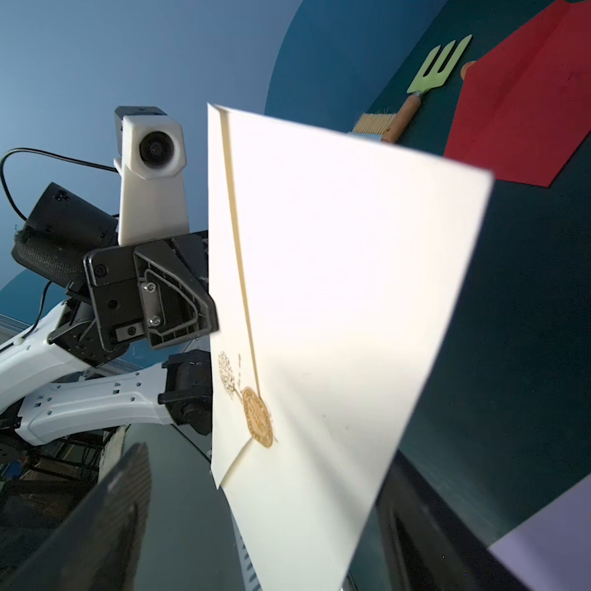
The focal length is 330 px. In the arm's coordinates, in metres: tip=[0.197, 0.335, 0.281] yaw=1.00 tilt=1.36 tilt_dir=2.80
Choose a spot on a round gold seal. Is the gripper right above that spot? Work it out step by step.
Round gold seal: pixel (256, 411)
Going straight down, the gripper lands at: (314, 486)
Offset right in the image ≈ -0.024 m
Offset up in the image ≈ 0.031 m
Image right, in the arm's axes = (cos(yaw), sin(yaw)) = (cos(1.00), sin(1.00)) = (0.540, 0.841)
Image up, in the arm's axes = (-sin(yaw), cos(yaw)) = (-0.841, 0.540)
Move = offset right × image right + offset up × image up = -0.024 × (0.540, 0.841) + 0.031 × (-0.841, 0.540) = (-0.039, -0.003) m
New position = tip + move = (0.197, 0.335) + (-0.039, -0.003) = (0.158, 0.332) m
Distance to move = √((-0.039)² + (-0.003)²) = 0.039 m
Lined up (within 0.02 m)? 0.039 ≥ 0.02, so no
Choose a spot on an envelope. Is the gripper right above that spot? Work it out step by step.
Envelope: pixel (345, 222)
Going straight down, the gripper lands at: (314, 486)
Offset right in the image ≈ 0.058 m
Offset up in the image ≈ 0.025 m
Image right, in the arm's axes = (cos(yaw), sin(yaw)) = (cos(1.00), sin(1.00)) = (0.540, 0.841)
Image up, in the arm's axes = (-sin(yaw), cos(yaw)) = (-0.841, 0.540)
Move = offset right × image right + offset up × image up = 0.058 × (0.540, 0.841) + 0.025 × (-0.841, 0.540) = (0.010, 0.062) m
New position = tip + move = (0.197, 0.335) + (0.010, 0.062) = (0.207, 0.397) m
Distance to move = √(0.010² + 0.062²) = 0.063 m
Lined up (within 0.02 m)? 0.063 ≥ 0.02, so no
